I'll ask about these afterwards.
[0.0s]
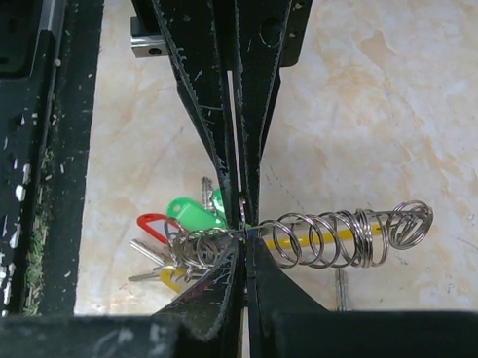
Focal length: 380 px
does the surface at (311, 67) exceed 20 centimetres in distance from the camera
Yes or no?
Yes.
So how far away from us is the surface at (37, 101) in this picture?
Estimated at 31.0 centimetres.
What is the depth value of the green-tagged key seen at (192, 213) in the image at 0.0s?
It's roughly 27.8 centimetres from the lens.
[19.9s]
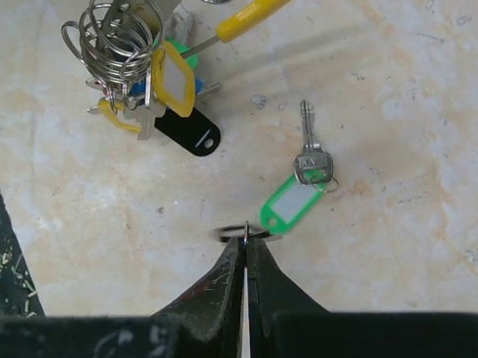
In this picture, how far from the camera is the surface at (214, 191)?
The camera is 23.5 centimetres from the surface at (214, 191).
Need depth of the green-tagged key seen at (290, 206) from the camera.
Somewhere near 23.5 centimetres.
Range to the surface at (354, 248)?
23.7 centimetres, roughly.
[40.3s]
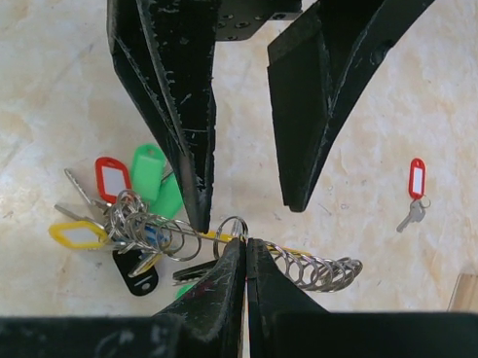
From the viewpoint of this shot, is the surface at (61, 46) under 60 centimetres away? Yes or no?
Yes.
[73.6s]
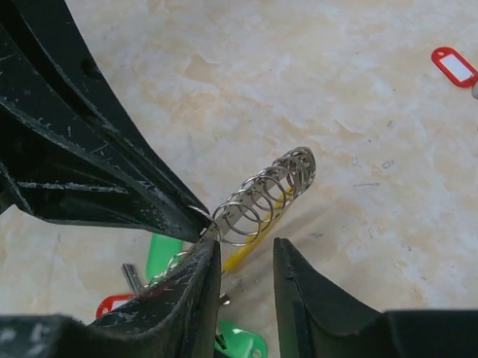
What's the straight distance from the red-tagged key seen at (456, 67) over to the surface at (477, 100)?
3.6 centimetres
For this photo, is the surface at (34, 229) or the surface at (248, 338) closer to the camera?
That would be the surface at (248, 338).
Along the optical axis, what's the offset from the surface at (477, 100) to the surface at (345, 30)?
by 5.5 centimetres
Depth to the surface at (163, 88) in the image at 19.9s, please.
Maybe 16.3 centimetres.
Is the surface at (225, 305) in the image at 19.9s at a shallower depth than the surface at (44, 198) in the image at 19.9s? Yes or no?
Yes.
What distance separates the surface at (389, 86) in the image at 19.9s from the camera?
Roughly 24.2 centimetres.
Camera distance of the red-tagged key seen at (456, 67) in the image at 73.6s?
Roughly 32.3 centimetres.
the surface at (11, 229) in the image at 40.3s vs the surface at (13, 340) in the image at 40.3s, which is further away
The surface at (11, 229) in the image at 40.3s sits farther back.
